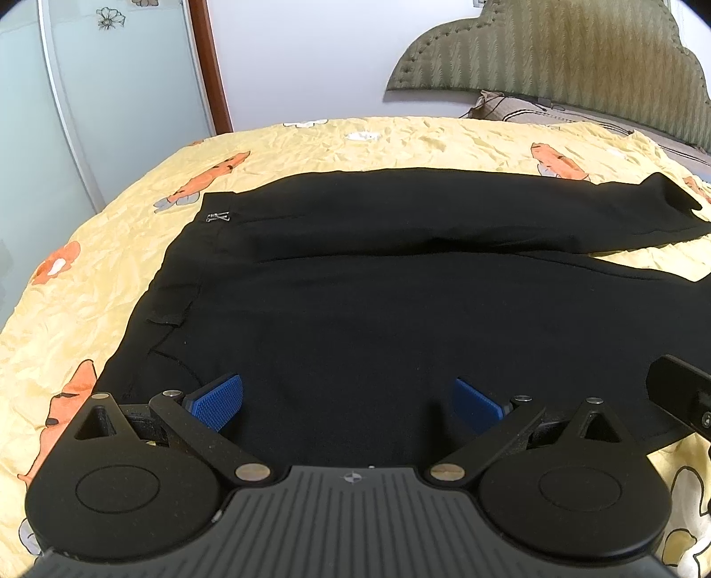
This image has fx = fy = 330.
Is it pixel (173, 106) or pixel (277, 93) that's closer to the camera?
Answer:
pixel (173, 106)
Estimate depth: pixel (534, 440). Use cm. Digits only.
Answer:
8.5
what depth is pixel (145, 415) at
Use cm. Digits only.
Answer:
8.4
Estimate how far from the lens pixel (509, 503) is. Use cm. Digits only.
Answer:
4.9
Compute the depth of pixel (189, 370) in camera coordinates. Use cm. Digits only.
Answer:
20.4
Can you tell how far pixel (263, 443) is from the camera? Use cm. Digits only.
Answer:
16.6
